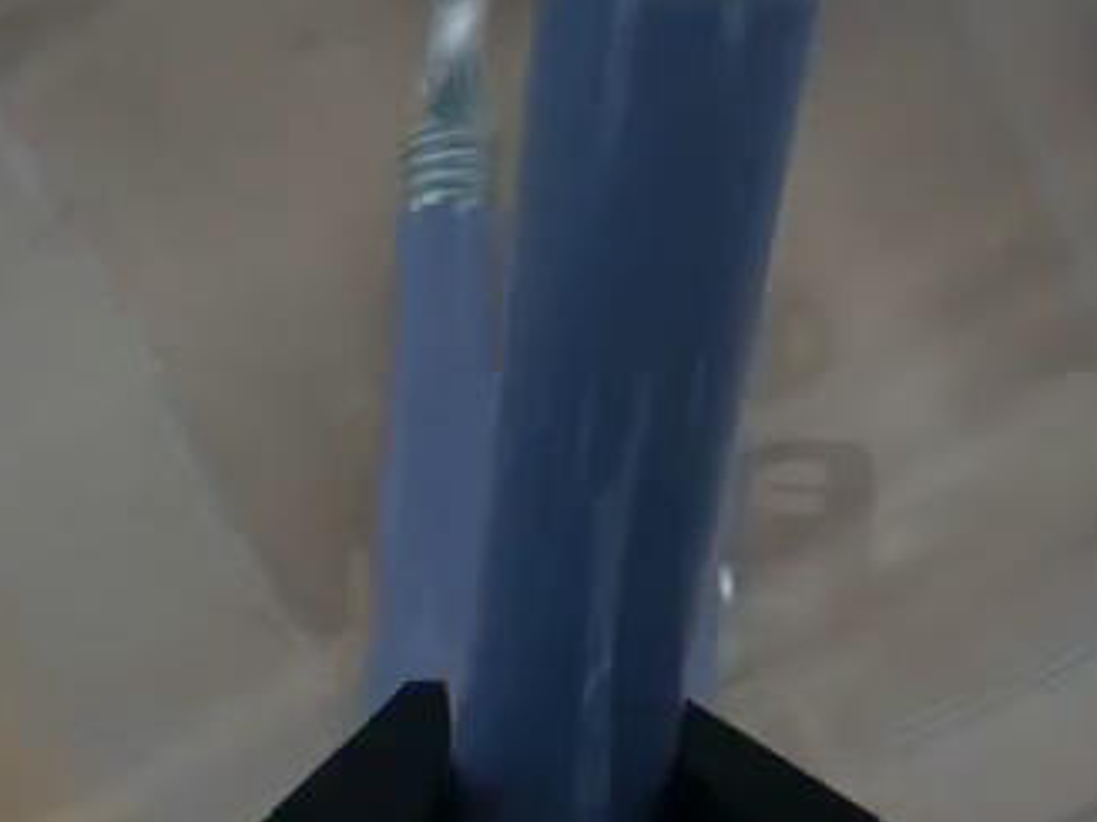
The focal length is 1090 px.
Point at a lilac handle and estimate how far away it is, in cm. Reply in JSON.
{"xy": [669, 65], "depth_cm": 6.0}
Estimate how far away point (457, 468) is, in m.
0.141
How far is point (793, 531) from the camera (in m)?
0.146
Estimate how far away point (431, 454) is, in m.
0.142
